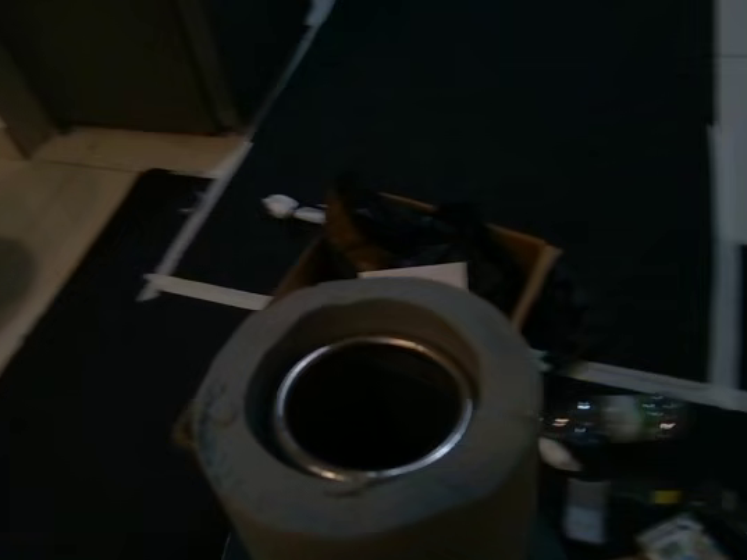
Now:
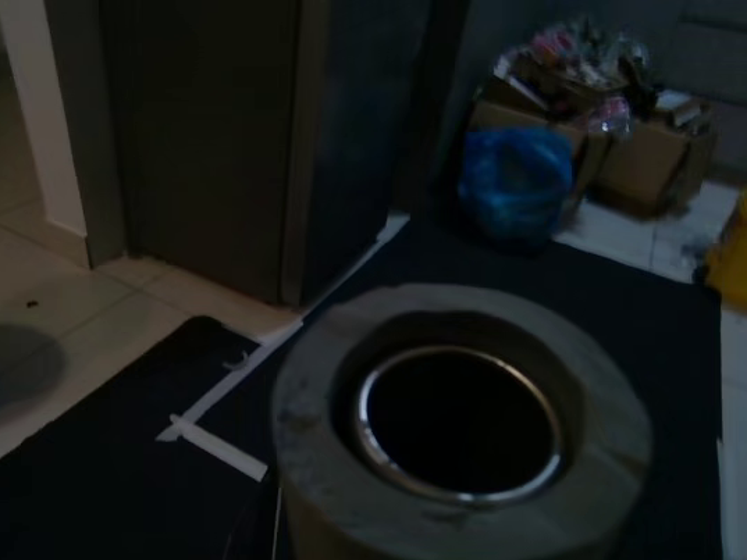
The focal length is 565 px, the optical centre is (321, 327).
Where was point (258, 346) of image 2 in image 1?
[211, 181]
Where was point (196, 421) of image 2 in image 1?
[172, 273]
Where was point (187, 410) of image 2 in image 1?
[157, 265]
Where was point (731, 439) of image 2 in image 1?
[722, 119]
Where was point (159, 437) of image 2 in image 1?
[139, 297]
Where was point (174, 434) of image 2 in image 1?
[154, 291]
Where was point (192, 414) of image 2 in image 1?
[165, 267]
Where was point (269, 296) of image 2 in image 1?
[208, 127]
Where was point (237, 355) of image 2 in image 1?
[191, 197]
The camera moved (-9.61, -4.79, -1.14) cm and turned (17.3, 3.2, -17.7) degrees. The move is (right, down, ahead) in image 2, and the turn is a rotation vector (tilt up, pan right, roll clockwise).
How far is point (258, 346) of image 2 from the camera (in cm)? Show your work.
Same point in image 1: (211, 181)
Lens distortion: small
Corrected for the turn = (211, 181) rotated by (-17.3, -3.2, 17.7) degrees = (206, 321)
Disparity in x = 206 − 258 = -52 px
Pixels from centre = 206 − 321 = -115 px
Depth = (focal length × move right − pixels from centre × move ahead) / disparity = (565 × (-9.61) − (-115) × (-1.14)) / (-52) = (-5429.65 − 131.1) / (-52) = -5560.75 / (-52) = 106.9 cm
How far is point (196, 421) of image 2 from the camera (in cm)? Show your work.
Same point in image 1: (172, 273)
Lens distortion: small
Corrected for the turn = (172, 273) rotated by (-17.3, -3.2, 17.7) degrees = (135, 394)
Disparity in x = 135 − 196 = -61 px
Pixels from centre = 135 − 321 = -186 px
Depth = (focal length × move right − pixels from centre × move ahead) / disparity = (565 × (-9.61) − (-186) × (-1.14)) / (-61) = (-5429.65 − 212.04) / (-61) = -5641.69 / (-61) = 92.5 cm
